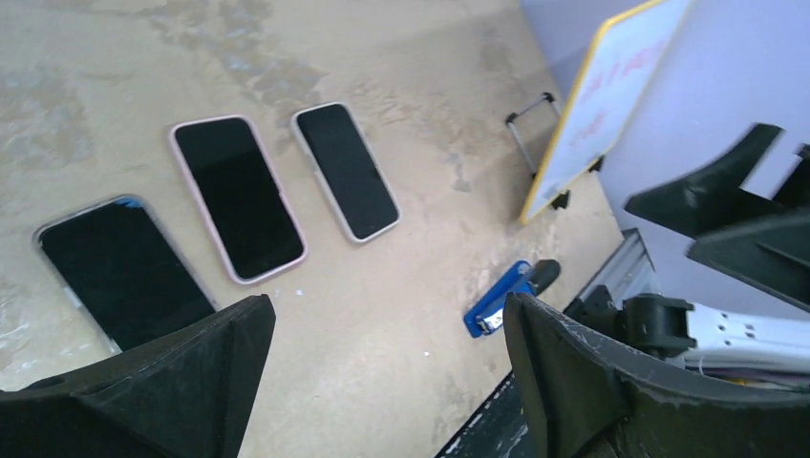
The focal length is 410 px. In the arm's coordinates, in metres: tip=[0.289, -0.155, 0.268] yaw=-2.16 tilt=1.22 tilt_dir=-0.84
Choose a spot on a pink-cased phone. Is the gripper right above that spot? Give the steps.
Pink-cased phone: at (296, 261)
Spot straight below the gripper: (228, 336)
Offset right in the picture ≈ 0.048 m
Offset up in the picture ≈ 0.070 m
Picture right, in the arm's axes = (cos(yaw), sin(yaw)) = (cos(-2.16), sin(-2.16)) = (-0.556, -0.831)
Picture up, in the arm's axes = (-sin(yaw), cos(yaw)) = (0.831, -0.556)
Move = offset right × picture right + offset up × picture up = 0.048 × (-0.556, -0.831) + 0.070 × (0.831, -0.556) = (0.031, -0.079) m
Goal = tip + move = (0.289, -0.155) + (0.031, -0.079) = (0.320, -0.234) m
Length of the move = √(0.031² + (-0.079)²) = 0.085 m
Lined up (within 0.02 m)? 0.085 ≥ 0.02, so no
